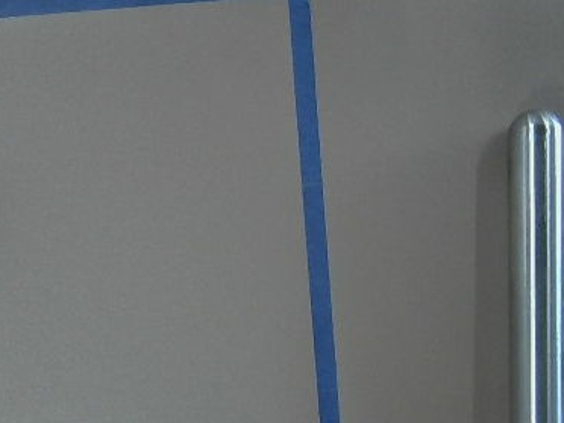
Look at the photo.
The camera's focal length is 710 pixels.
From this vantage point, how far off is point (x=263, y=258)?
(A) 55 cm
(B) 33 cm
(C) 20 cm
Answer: B
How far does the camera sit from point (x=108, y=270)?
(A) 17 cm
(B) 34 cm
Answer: B
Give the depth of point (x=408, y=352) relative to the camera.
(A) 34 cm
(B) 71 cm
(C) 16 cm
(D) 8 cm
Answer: A
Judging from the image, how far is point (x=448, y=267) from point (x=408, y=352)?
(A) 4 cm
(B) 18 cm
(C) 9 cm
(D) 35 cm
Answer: A
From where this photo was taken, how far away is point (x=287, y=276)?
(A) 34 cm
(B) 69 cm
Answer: A
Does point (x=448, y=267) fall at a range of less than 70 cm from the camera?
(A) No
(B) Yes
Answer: B
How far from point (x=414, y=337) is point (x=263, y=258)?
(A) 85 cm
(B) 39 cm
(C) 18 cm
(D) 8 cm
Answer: D
